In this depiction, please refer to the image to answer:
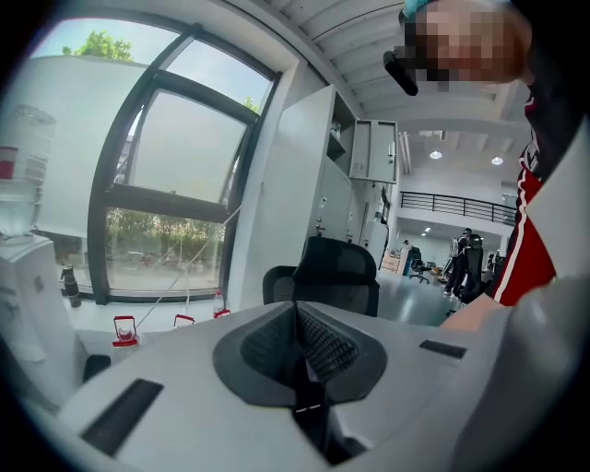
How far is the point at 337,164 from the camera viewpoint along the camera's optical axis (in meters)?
0.80

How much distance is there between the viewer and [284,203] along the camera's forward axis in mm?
648

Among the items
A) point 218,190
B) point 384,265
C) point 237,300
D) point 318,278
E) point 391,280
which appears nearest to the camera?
point 318,278

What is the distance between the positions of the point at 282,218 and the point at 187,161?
2.847 ft

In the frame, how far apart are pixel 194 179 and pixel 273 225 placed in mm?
759

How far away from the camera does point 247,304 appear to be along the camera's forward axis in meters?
0.80

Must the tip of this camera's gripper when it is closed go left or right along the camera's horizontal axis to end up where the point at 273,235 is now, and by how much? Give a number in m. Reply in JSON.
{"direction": "left", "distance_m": 0.115}

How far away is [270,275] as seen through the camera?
1.487ft

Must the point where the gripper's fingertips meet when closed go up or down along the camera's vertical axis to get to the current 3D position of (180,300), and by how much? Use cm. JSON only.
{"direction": "down", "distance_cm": 45.6}

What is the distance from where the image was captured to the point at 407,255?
4.05 meters

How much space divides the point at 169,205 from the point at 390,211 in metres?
6.62

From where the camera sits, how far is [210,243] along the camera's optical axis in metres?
1.03

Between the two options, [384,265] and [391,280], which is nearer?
[391,280]

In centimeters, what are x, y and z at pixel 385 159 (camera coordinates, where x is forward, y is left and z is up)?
(65.0, -50.8, 41.6)

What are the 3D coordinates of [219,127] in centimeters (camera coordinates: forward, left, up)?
(87.1, 59.7, 84.4)

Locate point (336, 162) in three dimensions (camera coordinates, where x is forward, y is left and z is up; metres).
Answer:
(0.812, -0.259, 0.452)

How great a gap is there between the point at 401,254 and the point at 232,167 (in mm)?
5455

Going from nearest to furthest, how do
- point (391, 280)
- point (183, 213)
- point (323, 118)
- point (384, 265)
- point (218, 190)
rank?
point (323, 118)
point (183, 213)
point (218, 190)
point (391, 280)
point (384, 265)

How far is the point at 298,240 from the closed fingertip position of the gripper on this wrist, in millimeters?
450

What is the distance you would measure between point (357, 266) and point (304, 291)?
0.771 feet

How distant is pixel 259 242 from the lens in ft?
2.51

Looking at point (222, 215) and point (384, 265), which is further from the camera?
point (384, 265)

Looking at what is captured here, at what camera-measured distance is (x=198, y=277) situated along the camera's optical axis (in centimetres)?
100.7

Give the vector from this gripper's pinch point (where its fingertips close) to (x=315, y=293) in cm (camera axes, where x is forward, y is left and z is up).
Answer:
(37.9, -6.8, -16.8)

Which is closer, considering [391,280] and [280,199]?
[280,199]

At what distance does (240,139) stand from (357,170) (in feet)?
3.20

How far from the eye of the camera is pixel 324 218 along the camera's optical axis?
60.1cm
